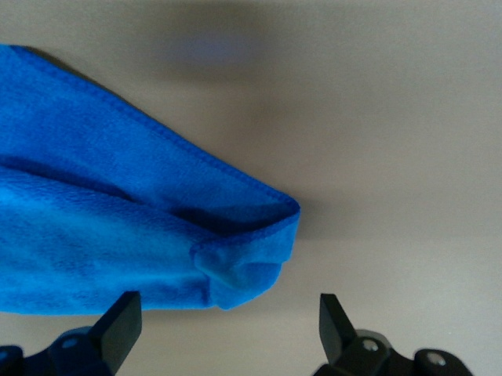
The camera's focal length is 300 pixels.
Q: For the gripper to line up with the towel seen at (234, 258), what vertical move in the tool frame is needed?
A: up by 2.3 cm
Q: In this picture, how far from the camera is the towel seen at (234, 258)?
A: 16.1 cm
